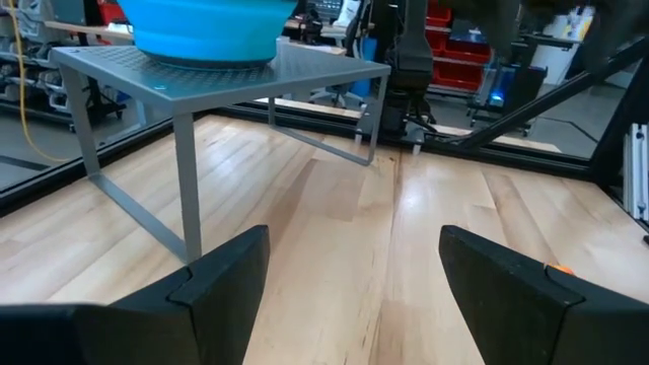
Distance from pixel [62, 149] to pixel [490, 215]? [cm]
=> It comes to 276.7 cm.
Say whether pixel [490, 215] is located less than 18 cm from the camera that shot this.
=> no
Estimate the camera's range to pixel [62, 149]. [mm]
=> 2260 mm or so.
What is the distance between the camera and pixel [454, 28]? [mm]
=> 3608 mm or so.
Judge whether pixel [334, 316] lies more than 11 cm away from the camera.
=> yes
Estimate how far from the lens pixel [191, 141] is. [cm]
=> About 25.0 cm from the camera.
